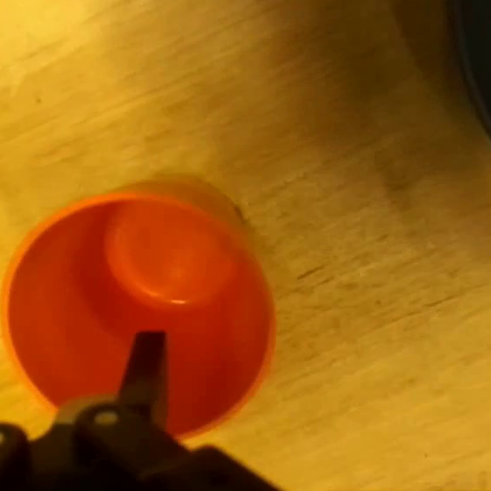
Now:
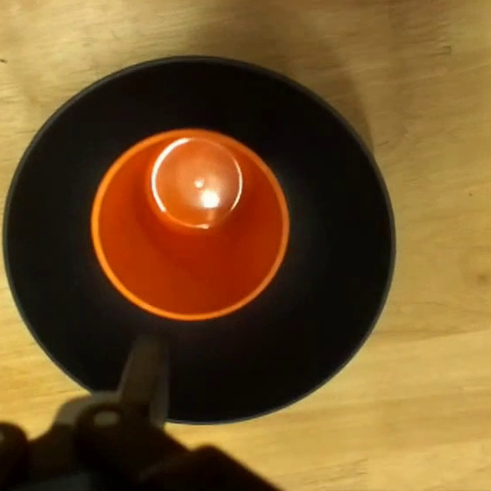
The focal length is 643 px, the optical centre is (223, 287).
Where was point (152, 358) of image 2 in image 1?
on the gripper
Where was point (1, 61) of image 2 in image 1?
out of view
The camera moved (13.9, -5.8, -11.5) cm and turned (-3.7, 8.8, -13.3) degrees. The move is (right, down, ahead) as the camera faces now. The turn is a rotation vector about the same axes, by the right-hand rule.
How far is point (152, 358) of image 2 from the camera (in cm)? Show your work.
Match in image 1: it moves with the camera, so can't triangulate
Depth ≈ 14.1 cm
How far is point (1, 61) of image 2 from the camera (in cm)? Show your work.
Match in image 1: out of view, so can't triangulate
Depth ≈ 30.9 cm
